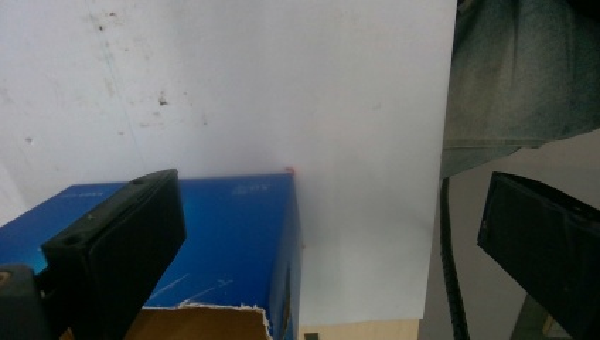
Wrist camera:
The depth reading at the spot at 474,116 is 383 mm.
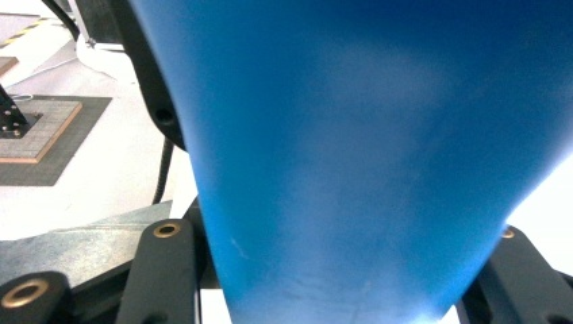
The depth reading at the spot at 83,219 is 945 mm.
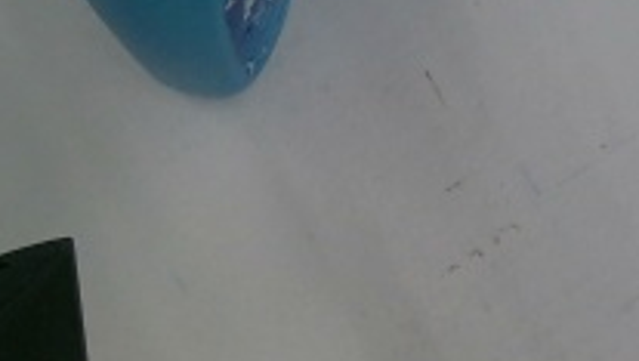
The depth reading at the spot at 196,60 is 201 mm.
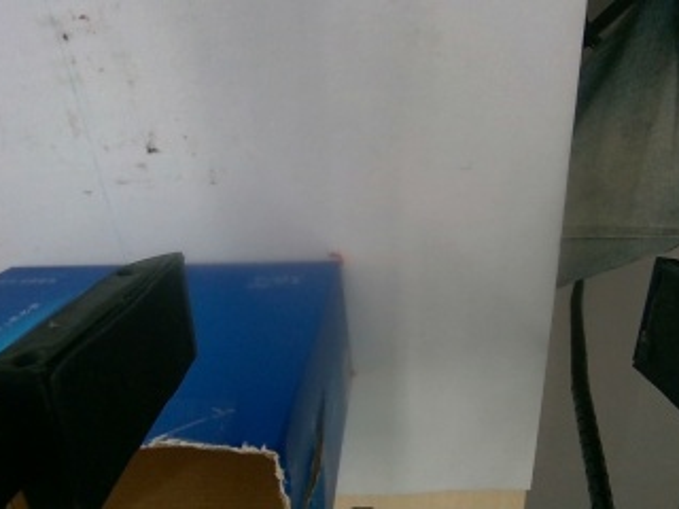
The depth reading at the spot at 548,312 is 310 mm.
